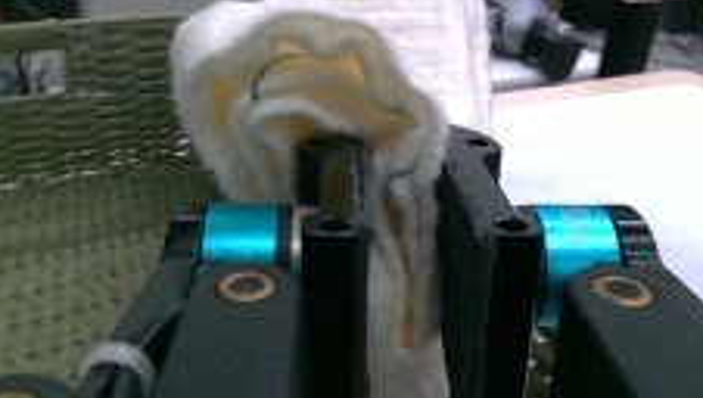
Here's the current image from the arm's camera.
<question>Along the viewing direction, how far away is pixel (639, 26), in metres?</question>
<answer>1.56 metres.</answer>
<question>Does the gap between the lens and pixel (626, 60) exceed 0.75 metres?</question>
<answer>Yep.</answer>
<question>I'd like the distance from the camera to pixel (502, 20). Answer in metres.</question>
<answer>2.69 metres.</answer>
